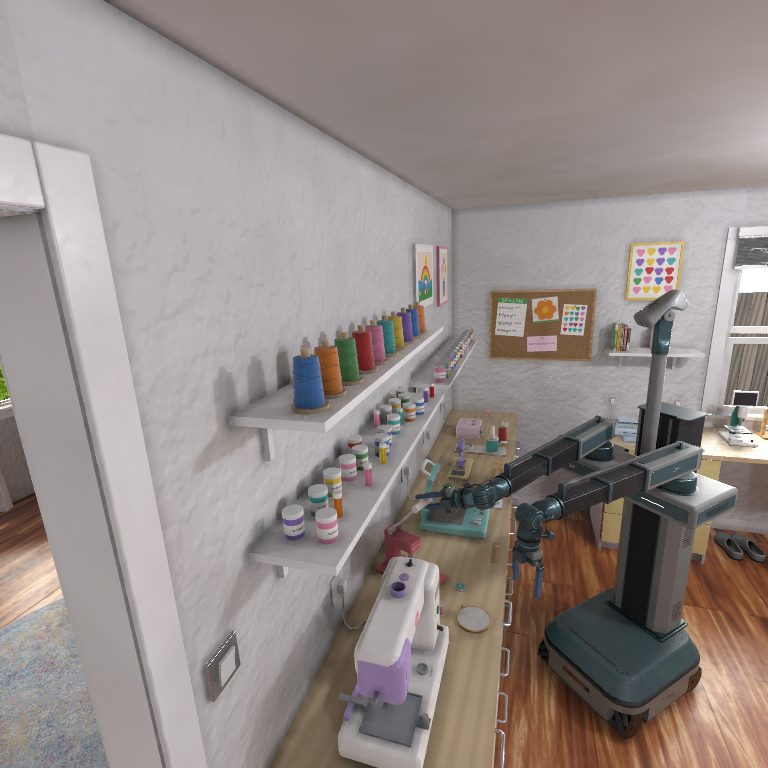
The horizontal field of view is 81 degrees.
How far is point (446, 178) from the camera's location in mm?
1956

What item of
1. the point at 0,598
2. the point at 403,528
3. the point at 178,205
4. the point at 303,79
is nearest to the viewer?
the point at 178,205

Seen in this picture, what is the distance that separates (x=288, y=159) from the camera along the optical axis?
1.033 metres

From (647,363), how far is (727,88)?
2371mm

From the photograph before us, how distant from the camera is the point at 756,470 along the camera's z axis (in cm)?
303.6

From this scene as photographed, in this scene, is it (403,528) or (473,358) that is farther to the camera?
(473,358)

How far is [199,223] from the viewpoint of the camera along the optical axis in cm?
76.4

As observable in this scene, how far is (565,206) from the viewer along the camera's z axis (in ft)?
9.720

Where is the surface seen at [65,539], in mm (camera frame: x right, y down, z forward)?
(-462, 225, 651)

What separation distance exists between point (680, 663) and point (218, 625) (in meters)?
2.054

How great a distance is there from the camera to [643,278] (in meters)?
2.927

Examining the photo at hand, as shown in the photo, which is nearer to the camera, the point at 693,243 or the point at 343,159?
the point at 343,159

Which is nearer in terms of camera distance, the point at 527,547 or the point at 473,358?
the point at 527,547

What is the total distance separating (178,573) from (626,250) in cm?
313.5

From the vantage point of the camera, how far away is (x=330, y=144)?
124.3 centimetres

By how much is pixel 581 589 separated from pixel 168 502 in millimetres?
2688

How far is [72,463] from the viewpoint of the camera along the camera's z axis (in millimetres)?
604

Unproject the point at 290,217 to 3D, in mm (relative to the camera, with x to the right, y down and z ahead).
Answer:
(-219, -390, 1052)

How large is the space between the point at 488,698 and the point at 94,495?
1124 mm

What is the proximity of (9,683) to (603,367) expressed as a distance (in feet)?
12.643

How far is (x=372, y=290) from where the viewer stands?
162.9 centimetres

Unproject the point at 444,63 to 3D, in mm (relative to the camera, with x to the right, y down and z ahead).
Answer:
(109, -576, 807)

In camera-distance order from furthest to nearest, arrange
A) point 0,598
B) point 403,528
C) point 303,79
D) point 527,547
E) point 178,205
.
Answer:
1. point 0,598
2. point 403,528
3. point 527,547
4. point 303,79
5. point 178,205
